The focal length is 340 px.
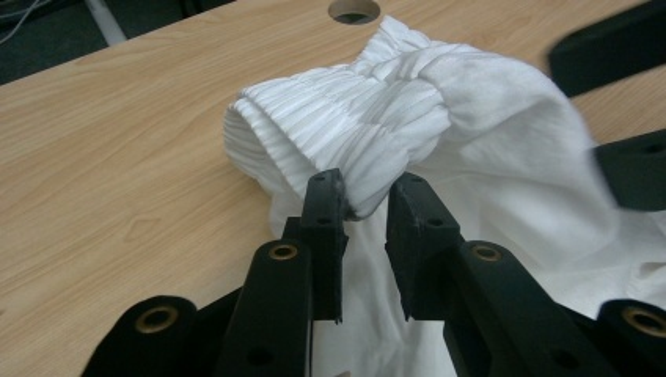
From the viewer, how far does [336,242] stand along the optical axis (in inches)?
3.05

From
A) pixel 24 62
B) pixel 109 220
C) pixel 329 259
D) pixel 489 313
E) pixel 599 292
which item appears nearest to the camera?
pixel 489 313

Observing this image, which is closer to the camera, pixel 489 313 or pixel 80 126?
pixel 489 313

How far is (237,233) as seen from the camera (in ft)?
0.648

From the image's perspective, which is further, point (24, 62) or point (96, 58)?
point (24, 62)

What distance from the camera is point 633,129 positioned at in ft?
0.770

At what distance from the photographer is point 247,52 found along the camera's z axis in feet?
0.963

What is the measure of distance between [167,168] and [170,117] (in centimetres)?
5.0

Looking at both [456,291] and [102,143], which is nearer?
[456,291]

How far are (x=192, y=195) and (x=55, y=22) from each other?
182.7 centimetres

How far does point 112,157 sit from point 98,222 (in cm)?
5.1

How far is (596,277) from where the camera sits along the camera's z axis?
0.564 ft

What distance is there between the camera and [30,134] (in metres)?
0.247

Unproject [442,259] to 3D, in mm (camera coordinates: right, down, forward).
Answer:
(24, 16, 77)

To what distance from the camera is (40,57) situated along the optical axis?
1.332 meters

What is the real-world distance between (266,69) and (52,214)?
0.585 ft

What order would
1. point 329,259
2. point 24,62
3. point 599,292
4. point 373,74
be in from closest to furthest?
point 329,259, point 373,74, point 599,292, point 24,62

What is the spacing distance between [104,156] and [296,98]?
0.578ft

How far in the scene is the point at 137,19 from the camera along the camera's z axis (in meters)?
1.445

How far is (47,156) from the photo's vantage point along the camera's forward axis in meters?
0.235

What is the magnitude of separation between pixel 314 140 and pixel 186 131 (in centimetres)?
16.8

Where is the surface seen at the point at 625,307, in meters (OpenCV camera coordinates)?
(0.050, 0.020, 0.058)

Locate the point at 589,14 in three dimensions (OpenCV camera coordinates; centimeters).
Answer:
(23.7, -16.1, 31.3)
